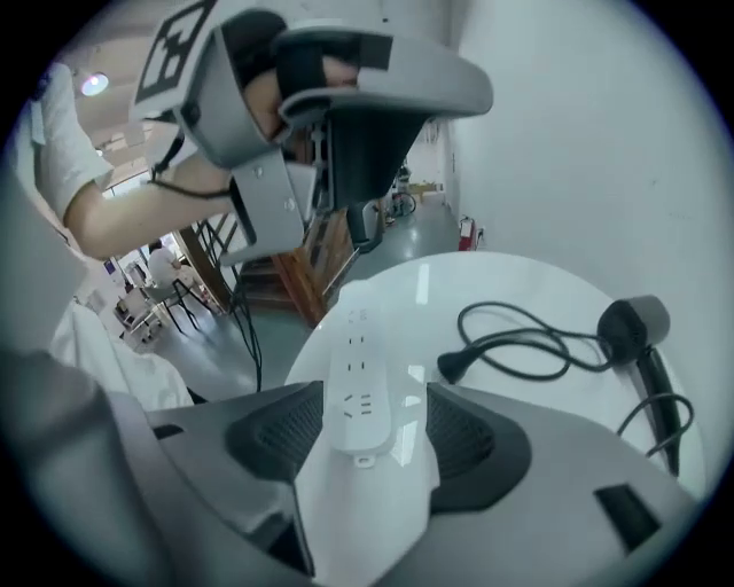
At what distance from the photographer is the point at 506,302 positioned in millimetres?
223

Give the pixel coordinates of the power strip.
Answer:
[358, 343]

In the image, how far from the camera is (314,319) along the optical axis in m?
1.33

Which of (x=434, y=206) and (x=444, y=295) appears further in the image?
(x=434, y=206)

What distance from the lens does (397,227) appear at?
2869 millimetres

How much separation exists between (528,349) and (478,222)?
63.75 inches

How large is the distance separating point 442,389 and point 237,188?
6.75 inches

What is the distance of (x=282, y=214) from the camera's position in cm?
9.9

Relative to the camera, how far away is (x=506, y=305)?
0.21 meters

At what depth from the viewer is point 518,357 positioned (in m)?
0.16

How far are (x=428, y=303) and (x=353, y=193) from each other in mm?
185

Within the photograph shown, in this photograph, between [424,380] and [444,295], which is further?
[444,295]

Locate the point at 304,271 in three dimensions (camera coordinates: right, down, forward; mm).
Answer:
(-433, -167, 1092)

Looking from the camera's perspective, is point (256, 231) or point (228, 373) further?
point (228, 373)

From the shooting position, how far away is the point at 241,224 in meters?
0.10

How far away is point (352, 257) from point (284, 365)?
1.42 m

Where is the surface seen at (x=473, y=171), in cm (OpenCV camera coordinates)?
(102.0, -124.3, 134.7)

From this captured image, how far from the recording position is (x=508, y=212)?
0.76m
